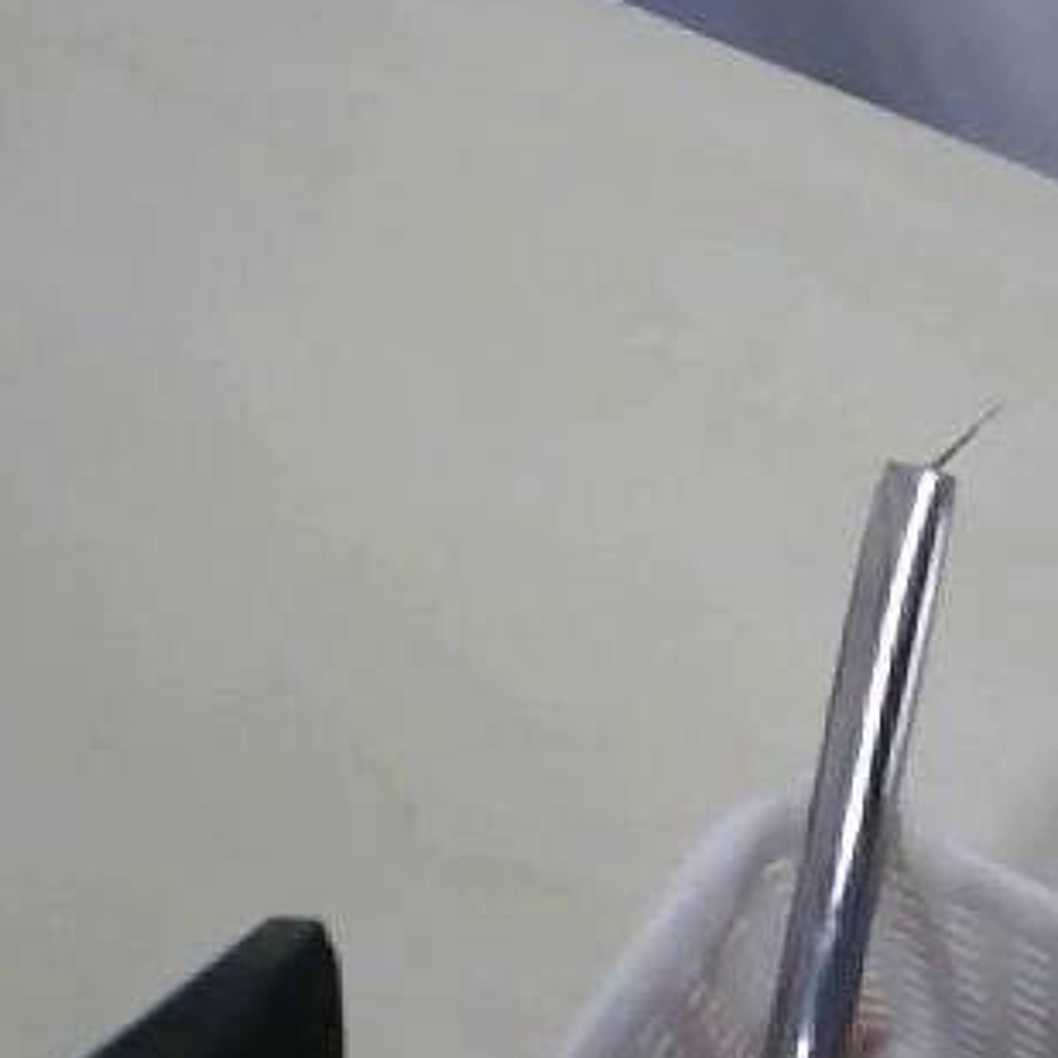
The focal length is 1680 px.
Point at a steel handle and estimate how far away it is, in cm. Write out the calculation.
Location: (861, 765)
Edges: (808, 802), (892, 820)
Size in the image = sqrt((892 - 808)**2 + (820 - 802)**2) = 86 px
True size ~ 1.1 cm
Depth = focal length * true size / size in the image = 1680 * 1.1 / 86 = 21.5 cm
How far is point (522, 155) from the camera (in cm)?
42.0
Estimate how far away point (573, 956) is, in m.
0.324
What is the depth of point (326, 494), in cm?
38.3
